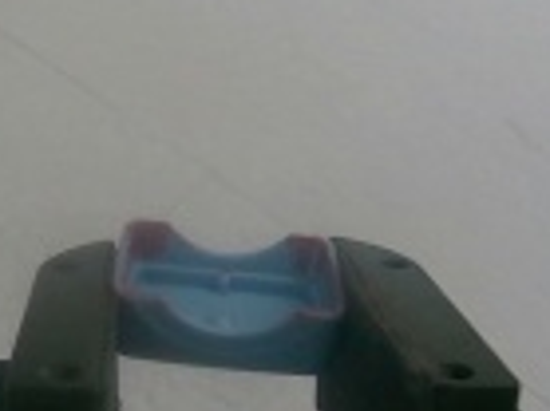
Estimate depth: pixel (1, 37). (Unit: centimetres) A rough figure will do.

21 cm

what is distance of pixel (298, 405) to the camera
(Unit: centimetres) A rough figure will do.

16 cm

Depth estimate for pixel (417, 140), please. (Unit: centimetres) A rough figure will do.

24 cm

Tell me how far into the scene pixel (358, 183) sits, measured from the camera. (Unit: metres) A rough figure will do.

0.22 m

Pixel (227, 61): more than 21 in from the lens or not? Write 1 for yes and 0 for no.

0

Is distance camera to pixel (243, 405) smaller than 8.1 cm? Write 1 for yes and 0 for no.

0

